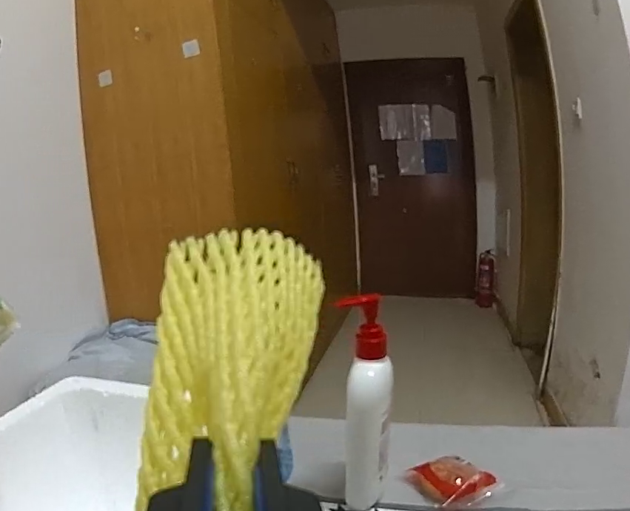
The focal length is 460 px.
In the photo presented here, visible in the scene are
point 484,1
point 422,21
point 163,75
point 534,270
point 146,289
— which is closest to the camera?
point 163,75

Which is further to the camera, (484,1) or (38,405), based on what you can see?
(484,1)

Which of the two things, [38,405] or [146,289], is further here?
[146,289]

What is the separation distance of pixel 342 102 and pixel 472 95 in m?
1.101

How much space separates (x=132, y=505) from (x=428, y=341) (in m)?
2.703

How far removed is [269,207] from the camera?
5.806 feet

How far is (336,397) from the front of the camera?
215.5cm

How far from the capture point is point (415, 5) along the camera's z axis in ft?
11.349

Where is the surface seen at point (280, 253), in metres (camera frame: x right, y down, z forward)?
(-0.012, -0.001, 0.155)

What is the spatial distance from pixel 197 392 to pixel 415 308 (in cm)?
359.1

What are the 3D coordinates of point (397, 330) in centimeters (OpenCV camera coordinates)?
(57.2, 50.2, 306.6)

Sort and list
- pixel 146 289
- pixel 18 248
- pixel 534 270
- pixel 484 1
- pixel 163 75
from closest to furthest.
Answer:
1. pixel 18 248
2. pixel 163 75
3. pixel 146 289
4. pixel 534 270
5. pixel 484 1

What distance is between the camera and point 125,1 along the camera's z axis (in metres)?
1.384

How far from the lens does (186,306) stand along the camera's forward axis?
0.147m

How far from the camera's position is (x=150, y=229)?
152.6cm

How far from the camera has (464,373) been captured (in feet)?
7.719

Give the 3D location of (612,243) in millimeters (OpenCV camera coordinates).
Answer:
(1005, -88, 1287)

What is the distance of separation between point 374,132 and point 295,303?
12.452 ft

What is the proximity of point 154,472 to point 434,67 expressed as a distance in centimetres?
395.2

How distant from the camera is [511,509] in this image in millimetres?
354

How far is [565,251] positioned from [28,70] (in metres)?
2.205

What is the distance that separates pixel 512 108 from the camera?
261.8cm

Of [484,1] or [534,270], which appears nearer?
[534,270]
